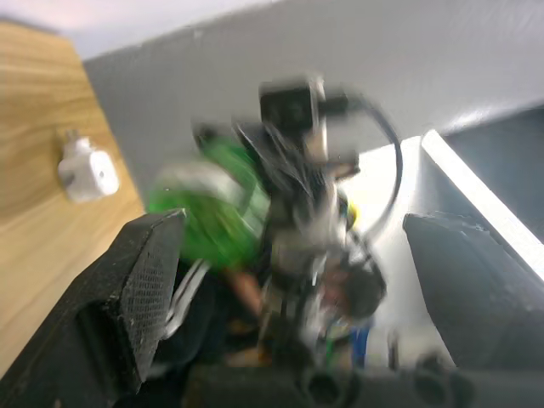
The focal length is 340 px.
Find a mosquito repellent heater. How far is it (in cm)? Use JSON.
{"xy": [87, 169], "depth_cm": 37.3}
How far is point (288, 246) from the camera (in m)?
0.29
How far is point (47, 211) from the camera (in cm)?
34.3
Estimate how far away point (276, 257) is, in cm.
30.1
